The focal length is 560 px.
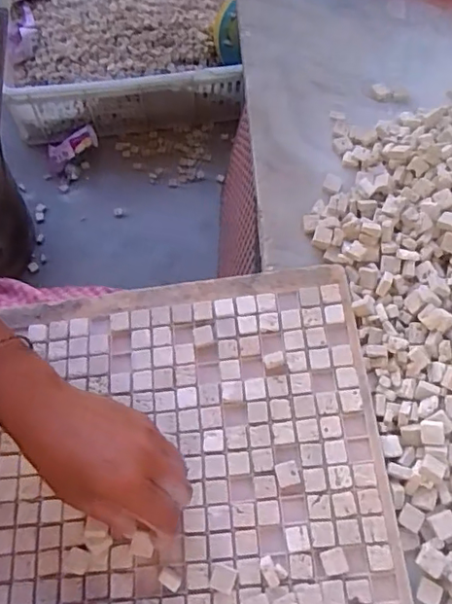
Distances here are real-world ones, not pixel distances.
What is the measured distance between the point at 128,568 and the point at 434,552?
206 millimetres

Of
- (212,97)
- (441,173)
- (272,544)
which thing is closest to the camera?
(272,544)

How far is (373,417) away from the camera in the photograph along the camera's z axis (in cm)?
42.5

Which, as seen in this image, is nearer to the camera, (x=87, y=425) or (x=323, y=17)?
(x=87, y=425)

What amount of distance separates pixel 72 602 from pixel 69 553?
1.18 inches

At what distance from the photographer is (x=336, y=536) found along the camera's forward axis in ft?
1.274

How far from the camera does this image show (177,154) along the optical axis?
113.8 cm

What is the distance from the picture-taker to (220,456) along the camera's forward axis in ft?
1.375

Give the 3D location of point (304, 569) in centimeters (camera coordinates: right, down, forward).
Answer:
(5.3, 17.8, 38.1)

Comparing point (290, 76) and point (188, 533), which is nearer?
point (188, 533)

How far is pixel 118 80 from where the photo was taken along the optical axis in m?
1.001

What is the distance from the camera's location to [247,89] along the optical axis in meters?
0.572

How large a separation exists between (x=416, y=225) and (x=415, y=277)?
0.155 feet

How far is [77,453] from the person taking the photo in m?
0.345

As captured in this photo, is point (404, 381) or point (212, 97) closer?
point (404, 381)

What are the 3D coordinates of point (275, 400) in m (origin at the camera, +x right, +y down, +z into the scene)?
(0.038, 0.075, 0.433)

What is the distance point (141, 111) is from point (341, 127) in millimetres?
637

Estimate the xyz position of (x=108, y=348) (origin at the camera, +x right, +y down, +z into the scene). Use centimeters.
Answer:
(-9.7, 3.8, 46.6)

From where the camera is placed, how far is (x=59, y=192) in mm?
1075

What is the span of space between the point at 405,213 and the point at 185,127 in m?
0.733

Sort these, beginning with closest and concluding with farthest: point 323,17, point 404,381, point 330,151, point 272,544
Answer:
1. point 272,544
2. point 404,381
3. point 330,151
4. point 323,17

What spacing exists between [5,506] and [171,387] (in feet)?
0.479

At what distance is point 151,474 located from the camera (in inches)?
13.88
